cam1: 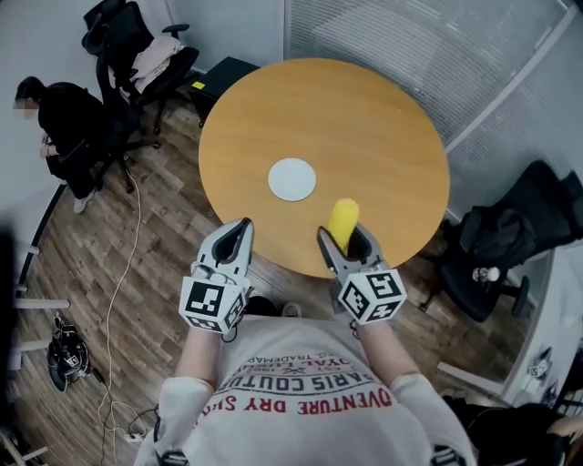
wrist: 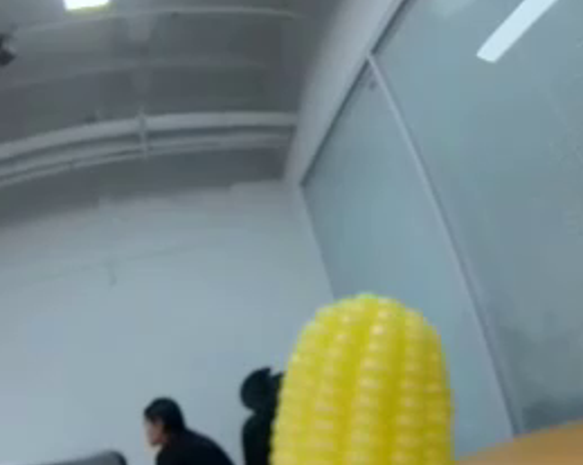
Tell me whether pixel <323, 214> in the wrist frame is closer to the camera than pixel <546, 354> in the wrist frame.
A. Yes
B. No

B.

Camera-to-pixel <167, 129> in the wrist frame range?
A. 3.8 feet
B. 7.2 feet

B.

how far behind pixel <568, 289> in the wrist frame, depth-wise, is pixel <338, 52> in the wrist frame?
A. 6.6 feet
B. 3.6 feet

B.

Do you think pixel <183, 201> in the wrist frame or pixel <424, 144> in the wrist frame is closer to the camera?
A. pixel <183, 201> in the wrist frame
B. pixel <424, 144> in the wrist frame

B.

